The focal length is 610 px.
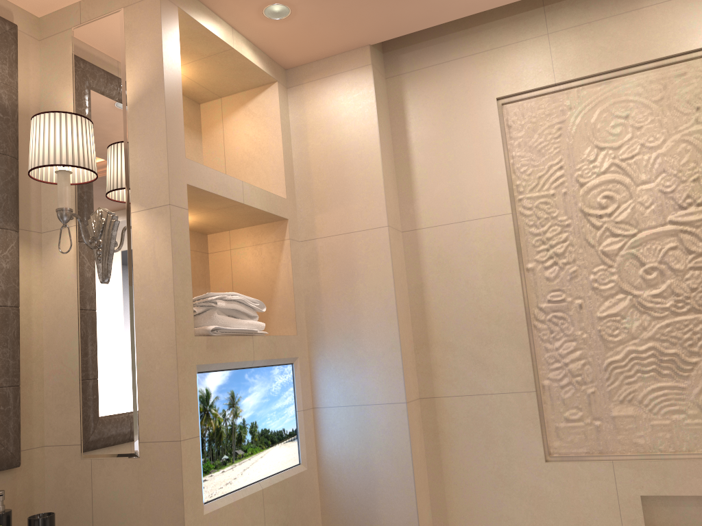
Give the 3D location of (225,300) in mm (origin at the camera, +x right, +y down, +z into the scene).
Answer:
(-392, 117, 1905)

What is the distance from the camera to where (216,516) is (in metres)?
1.68

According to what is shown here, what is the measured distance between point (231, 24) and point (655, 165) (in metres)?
1.54

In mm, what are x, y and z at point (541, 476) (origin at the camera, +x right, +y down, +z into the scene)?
(652, 731, 2082)

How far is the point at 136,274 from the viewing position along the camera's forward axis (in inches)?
67.3

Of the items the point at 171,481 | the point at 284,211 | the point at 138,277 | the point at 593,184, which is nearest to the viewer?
the point at 171,481

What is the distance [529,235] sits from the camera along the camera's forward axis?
7.25 feet

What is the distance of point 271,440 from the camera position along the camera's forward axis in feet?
6.65

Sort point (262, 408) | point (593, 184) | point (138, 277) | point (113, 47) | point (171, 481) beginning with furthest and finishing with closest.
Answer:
point (593, 184) > point (262, 408) > point (113, 47) > point (138, 277) > point (171, 481)

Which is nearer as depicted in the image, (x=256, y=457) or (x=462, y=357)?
(x=256, y=457)

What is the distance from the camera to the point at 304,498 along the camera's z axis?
2137mm

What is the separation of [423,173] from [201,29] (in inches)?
37.6

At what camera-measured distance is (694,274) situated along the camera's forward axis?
1.99 meters

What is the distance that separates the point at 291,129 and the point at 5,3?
1038 millimetres

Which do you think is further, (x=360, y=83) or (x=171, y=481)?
(x=360, y=83)

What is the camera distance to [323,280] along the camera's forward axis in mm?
2323

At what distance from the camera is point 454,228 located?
2.30 metres

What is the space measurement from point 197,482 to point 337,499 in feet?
2.42

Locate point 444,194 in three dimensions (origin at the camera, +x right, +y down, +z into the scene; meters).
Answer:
(0.36, -0.26, 2.32)

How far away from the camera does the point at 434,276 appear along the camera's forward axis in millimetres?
2306

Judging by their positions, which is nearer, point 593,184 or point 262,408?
point 262,408

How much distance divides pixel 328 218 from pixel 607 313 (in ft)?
3.48

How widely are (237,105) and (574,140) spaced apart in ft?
4.31
